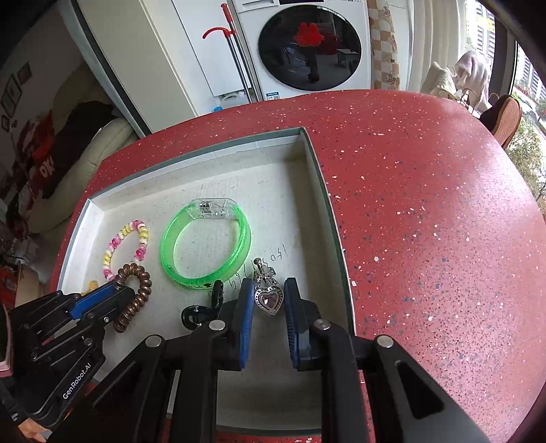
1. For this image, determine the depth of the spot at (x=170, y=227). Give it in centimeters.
16.3 centimeters.
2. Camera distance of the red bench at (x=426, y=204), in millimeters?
140 millimeters.
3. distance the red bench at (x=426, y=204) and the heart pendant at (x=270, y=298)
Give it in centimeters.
15.0 centimeters.
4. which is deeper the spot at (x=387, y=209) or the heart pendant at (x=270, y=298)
The spot at (x=387, y=209).
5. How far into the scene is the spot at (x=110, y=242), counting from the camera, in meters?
0.201 meters.
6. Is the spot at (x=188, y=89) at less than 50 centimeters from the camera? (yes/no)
No.
